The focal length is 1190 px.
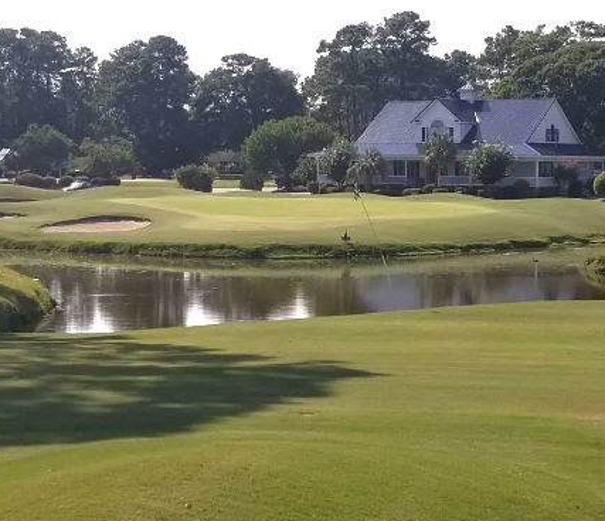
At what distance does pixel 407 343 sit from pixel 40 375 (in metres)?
9.07

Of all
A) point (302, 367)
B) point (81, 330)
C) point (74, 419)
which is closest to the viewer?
point (74, 419)

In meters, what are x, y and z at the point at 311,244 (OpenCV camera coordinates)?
(0.44, -0.84, 61.22)

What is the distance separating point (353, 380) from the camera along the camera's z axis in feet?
65.5

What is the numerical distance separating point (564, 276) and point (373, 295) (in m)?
10.1

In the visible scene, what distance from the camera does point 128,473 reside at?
11445 mm

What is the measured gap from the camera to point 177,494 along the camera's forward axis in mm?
10805

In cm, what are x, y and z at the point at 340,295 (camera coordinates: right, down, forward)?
(143, 129, 4462)

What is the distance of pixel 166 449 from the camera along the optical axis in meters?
12.9

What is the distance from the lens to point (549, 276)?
4989cm

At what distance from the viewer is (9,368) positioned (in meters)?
20.7

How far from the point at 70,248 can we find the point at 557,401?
48.1m

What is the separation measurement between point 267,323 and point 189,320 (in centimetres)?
731

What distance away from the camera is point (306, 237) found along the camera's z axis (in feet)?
206

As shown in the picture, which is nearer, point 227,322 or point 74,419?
point 74,419

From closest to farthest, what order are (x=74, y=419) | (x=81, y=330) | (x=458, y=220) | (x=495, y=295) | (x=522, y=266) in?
(x=74, y=419) < (x=81, y=330) < (x=495, y=295) < (x=522, y=266) < (x=458, y=220)

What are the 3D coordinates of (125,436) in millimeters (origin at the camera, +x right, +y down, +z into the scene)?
(-2154, 2144, 14608)

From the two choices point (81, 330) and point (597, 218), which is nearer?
point (81, 330)

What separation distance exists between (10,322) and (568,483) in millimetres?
25796

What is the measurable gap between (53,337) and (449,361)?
36.0ft

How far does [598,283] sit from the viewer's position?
4764 cm

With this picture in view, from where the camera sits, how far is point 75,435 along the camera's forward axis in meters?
14.8

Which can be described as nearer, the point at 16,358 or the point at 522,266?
the point at 16,358
